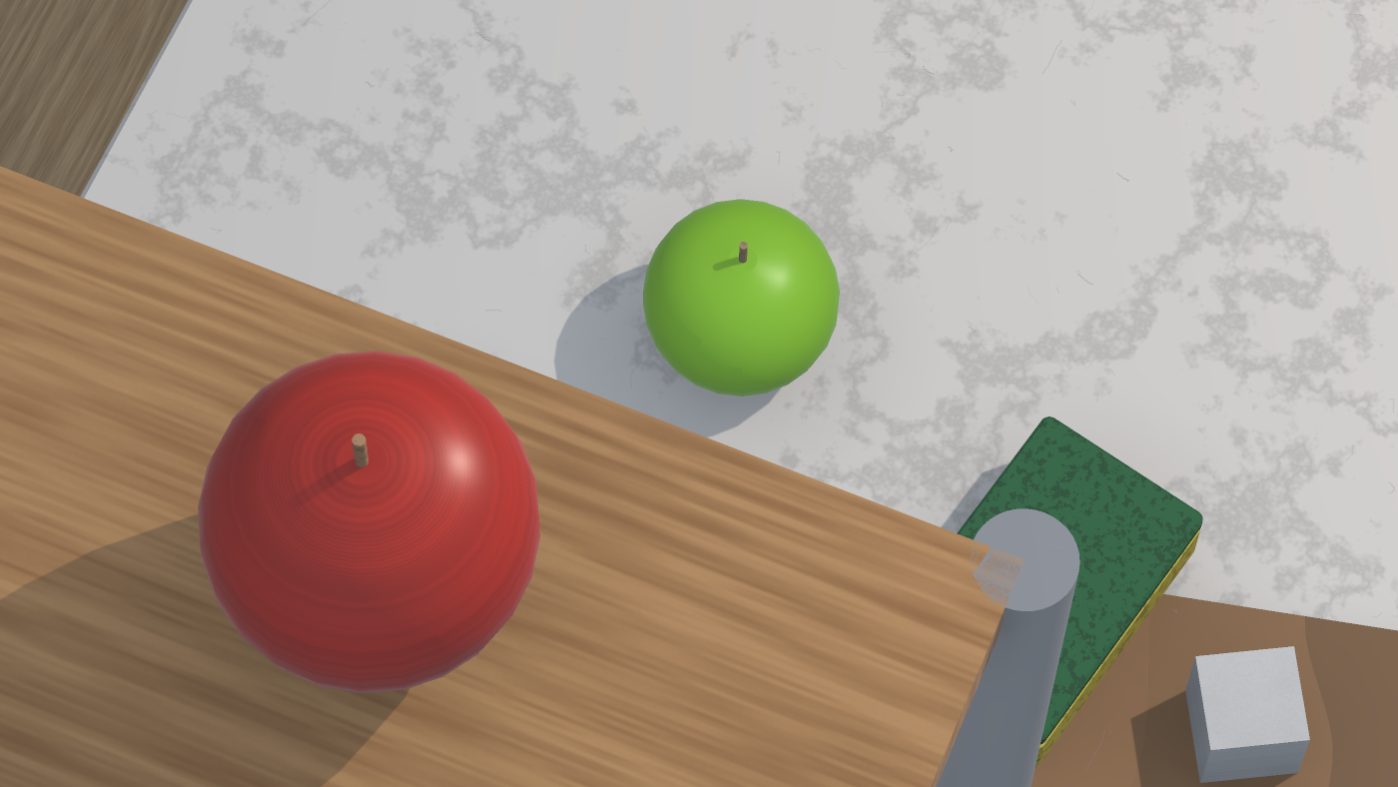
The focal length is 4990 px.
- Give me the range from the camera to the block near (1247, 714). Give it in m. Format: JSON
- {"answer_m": 1.50}
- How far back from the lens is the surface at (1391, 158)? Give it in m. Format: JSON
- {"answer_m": 1.62}
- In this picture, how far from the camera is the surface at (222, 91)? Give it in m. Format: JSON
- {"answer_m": 1.62}
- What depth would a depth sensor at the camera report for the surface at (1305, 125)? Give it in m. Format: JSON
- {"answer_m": 1.62}
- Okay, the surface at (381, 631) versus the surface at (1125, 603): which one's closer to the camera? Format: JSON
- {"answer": "surface at (381, 631)"}
